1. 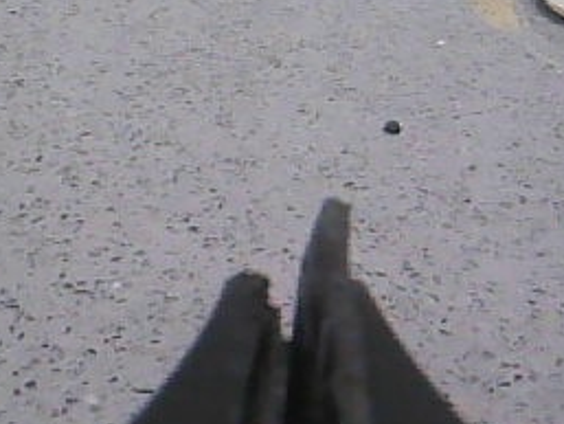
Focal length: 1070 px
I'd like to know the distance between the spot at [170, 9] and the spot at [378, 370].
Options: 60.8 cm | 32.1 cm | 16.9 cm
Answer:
32.1 cm
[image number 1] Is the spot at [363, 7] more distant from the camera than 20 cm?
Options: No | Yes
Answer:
Yes
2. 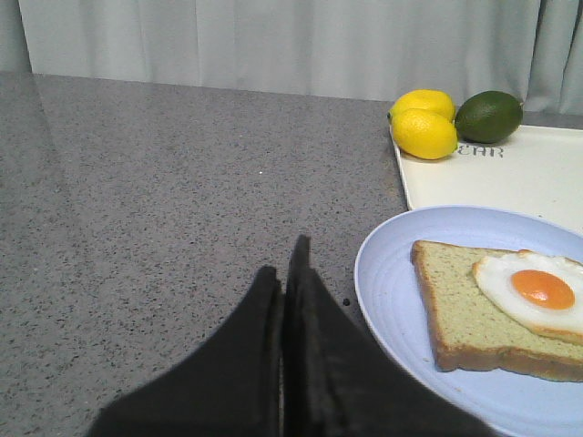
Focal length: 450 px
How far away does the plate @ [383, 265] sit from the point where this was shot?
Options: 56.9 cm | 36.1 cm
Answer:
36.1 cm
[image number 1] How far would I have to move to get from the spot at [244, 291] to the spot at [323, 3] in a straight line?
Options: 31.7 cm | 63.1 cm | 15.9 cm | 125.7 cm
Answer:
31.7 cm
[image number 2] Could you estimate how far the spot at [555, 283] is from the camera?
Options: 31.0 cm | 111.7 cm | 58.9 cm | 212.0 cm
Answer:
31.0 cm
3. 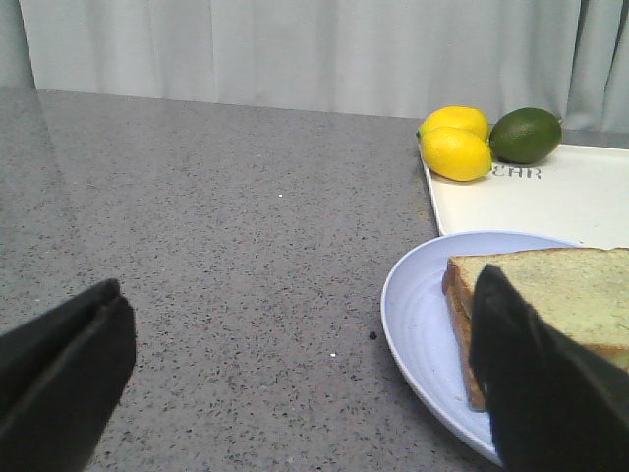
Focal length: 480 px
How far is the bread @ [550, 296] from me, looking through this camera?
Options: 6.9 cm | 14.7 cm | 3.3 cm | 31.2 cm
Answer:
31.2 cm
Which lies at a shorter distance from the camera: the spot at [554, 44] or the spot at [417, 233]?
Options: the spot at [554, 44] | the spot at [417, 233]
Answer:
the spot at [417, 233]
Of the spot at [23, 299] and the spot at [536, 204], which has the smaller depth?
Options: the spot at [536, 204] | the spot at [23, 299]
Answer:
the spot at [23, 299]
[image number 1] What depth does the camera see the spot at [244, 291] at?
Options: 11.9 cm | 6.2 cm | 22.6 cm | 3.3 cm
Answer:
11.9 cm
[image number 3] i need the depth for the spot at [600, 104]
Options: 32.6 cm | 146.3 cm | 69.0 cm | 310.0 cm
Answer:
69.0 cm
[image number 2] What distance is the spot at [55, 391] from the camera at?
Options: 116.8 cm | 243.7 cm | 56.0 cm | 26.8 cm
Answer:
26.8 cm
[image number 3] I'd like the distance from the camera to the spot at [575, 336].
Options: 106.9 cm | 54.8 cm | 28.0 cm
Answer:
28.0 cm
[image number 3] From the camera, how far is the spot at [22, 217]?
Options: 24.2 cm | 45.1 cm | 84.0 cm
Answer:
45.1 cm
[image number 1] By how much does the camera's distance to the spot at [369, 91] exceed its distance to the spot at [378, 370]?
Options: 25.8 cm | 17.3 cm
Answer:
25.8 cm
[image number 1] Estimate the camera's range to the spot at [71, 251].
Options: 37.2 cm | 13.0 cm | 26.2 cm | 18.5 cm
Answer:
26.2 cm
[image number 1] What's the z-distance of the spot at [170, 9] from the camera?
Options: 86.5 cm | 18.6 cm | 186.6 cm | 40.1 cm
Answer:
40.1 cm
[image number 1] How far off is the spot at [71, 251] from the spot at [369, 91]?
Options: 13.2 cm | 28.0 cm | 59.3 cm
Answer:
13.2 cm
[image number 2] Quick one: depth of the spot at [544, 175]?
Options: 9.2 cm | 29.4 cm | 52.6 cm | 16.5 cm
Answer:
52.6 cm
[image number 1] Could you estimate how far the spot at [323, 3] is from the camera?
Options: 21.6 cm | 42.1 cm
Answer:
42.1 cm
